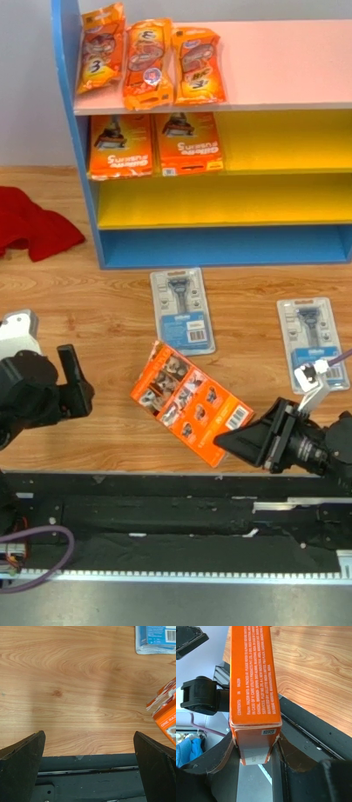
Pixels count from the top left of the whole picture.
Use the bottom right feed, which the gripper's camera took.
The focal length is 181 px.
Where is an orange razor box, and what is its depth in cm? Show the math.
Location: (252, 675)
Endpoints: (230, 688), (276, 688)
Size in pixels = 276 - 230 = 46 px
Physical size ≈ 2.4 cm
Distance = focal length · physical size / size in pixels = 181 · 2.4 / 46 = 9.4 cm
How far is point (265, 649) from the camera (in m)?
0.10
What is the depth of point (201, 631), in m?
0.26
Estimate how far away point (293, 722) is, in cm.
34.3
